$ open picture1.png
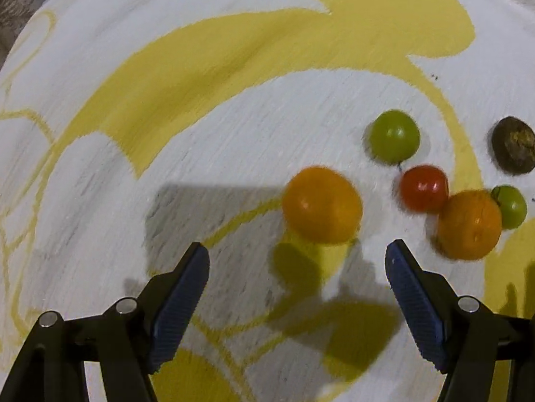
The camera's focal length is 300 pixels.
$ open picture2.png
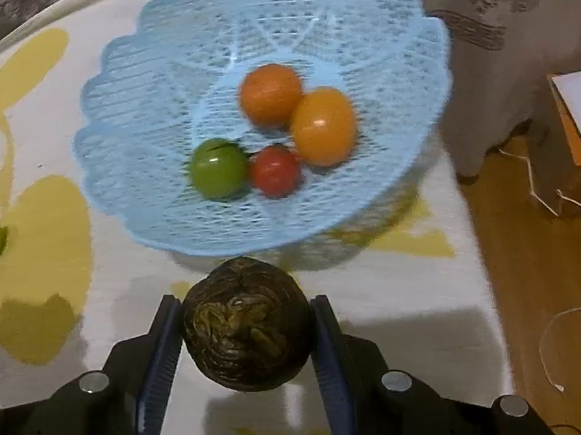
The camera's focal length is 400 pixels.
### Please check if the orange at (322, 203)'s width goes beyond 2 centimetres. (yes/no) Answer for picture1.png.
yes

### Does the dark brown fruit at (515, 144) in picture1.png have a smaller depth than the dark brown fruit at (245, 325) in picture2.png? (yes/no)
no

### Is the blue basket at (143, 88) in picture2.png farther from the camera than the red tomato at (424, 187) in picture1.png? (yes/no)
yes

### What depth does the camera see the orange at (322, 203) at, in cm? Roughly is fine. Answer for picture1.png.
14 centimetres

